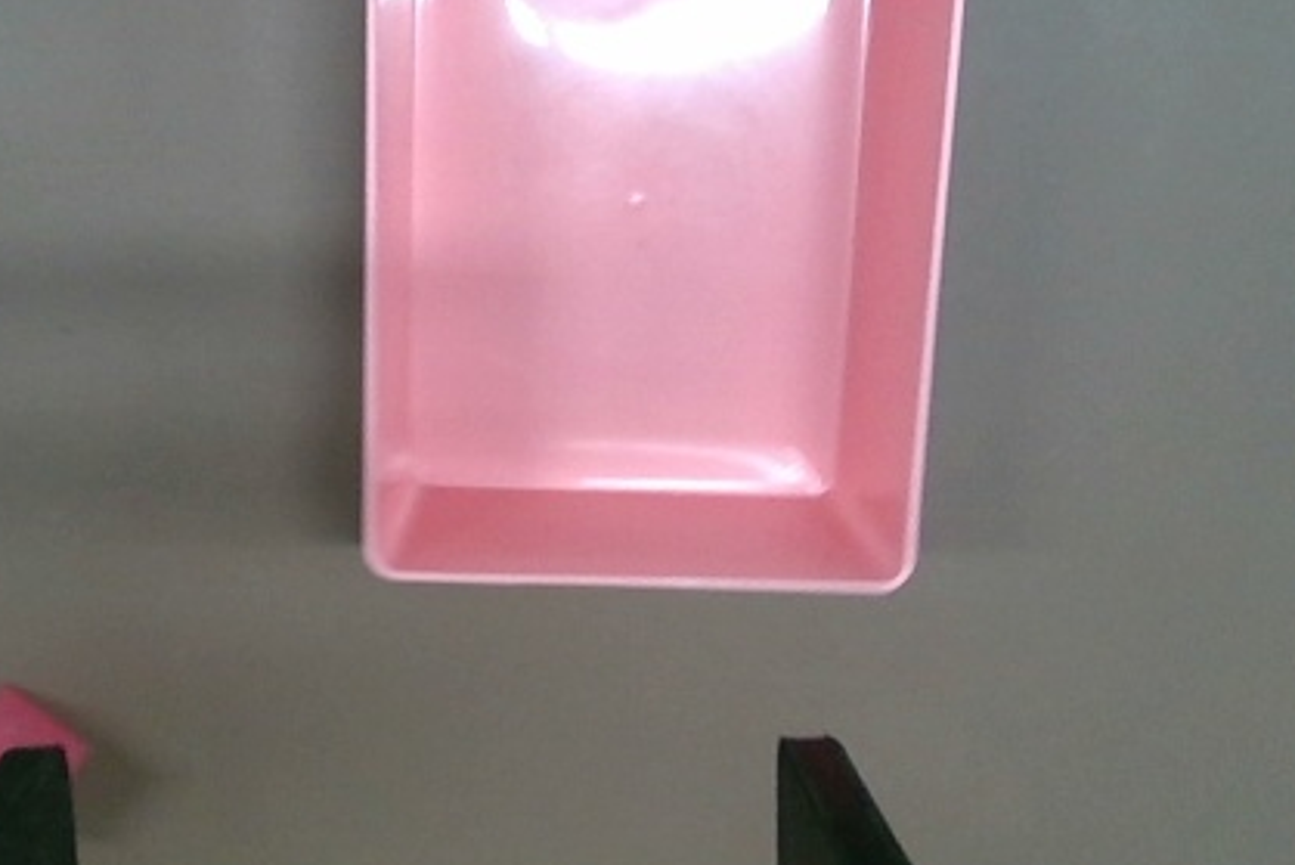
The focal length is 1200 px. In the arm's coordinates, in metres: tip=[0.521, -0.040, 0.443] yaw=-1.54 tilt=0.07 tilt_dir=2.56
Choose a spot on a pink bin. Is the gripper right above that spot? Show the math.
Pink bin: at (918, 196)
Where the gripper would land: (511, 285)
Error right in the picture ≈ 0.179 m
Error up in the picture ≈ 0.049 m
Picture right, in the arm's axes = (cos(yaw), sin(yaw)) = (cos(-1.54), sin(-1.54)) = (0.031, -1.000)
Picture up, in the arm's axes = (-sin(yaw), cos(yaw)) = (1.000, 0.031)
Move = error right × picture right + error up × picture up = 0.179 × (0.031, -1.000) + 0.049 × (1.000, 0.031) = (0.055, -0.177) m
Goal = tip + move = (0.521, -0.040) + (0.055, -0.177) = (0.576, -0.217) m
Distance to move = √(0.055² + (-0.177)²) = 0.185 m
Lined up (within 0.02 m)? 0.185 ≥ 0.02, so no
